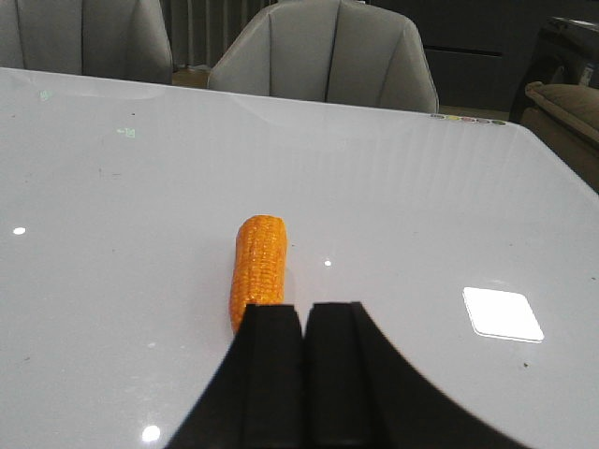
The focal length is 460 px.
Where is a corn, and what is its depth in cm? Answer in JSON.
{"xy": [258, 268], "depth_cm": 34.1}
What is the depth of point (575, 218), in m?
0.545
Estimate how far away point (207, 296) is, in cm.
37.0
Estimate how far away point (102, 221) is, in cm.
45.2
